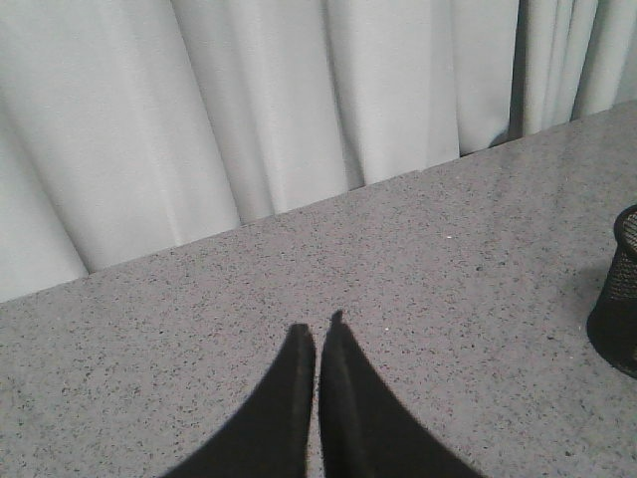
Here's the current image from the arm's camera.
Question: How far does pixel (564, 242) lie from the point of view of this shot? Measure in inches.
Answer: approximately 18.2 inches

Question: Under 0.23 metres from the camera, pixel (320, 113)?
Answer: no

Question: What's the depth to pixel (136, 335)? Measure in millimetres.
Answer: approximately 418 millimetres

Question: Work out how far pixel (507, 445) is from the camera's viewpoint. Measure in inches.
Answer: approximately 12.3 inches

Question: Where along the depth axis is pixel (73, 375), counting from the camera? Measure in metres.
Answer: approximately 0.390 metres

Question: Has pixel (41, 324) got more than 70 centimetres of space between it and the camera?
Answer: no

